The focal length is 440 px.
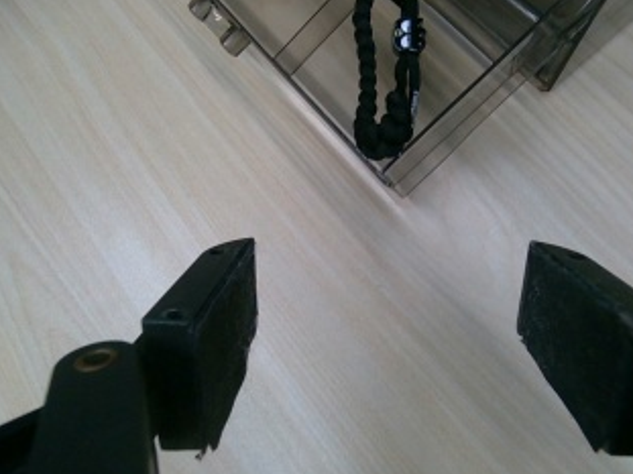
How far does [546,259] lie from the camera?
8.8 centimetres

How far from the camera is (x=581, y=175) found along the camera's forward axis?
19.0cm

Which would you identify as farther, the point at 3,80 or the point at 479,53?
the point at 3,80

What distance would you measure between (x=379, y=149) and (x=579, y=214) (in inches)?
3.91

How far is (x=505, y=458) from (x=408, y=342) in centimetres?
5.9

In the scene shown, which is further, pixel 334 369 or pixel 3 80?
pixel 3 80

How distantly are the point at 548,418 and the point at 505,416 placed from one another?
0.66 inches

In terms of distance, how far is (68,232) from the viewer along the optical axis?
224 mm

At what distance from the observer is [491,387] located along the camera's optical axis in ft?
0.58

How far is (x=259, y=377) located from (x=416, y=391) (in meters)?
0.07

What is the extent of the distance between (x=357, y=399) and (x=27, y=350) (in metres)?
0.15

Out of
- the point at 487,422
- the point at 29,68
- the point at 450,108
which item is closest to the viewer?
the point at 450,108

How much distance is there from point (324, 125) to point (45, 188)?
145 mm

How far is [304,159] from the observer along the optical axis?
0.21 m

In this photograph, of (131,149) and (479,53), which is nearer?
(479,53)

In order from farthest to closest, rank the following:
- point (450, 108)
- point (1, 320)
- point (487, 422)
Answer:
point (1, 320), point (487, 422), point (450, 108)

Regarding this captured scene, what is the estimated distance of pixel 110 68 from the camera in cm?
24.3

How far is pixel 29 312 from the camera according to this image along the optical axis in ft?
0.71

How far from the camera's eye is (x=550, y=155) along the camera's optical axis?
0.638 feet

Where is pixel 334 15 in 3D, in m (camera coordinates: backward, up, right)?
(-0.225, 0.114, 0.010)

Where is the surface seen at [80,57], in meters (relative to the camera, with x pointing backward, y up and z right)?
(-0.248, 0.098, -0.128)

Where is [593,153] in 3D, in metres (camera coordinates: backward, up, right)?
(-0.191, 0.038, 0.125)

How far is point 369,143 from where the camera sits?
16.1 centimetres
